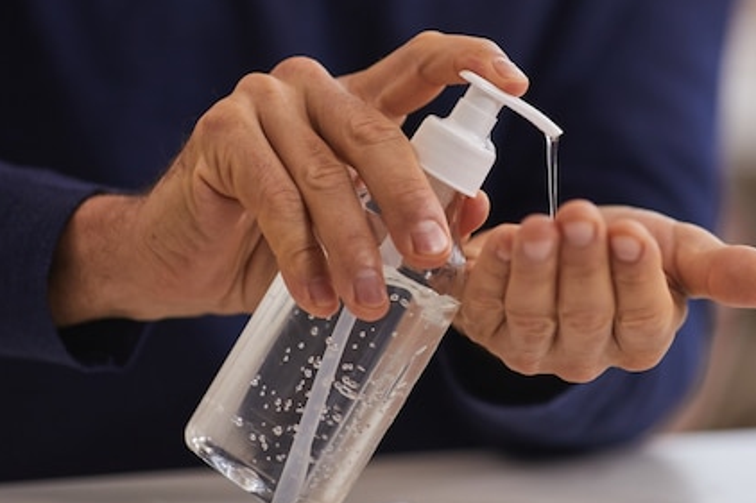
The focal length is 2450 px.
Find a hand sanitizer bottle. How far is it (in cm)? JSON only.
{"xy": [343, 358], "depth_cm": 95.3}
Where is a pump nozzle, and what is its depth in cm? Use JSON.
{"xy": [470, 135], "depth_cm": 91.3}
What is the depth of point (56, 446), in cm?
127.1
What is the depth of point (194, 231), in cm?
98.0
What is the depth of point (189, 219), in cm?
97.6
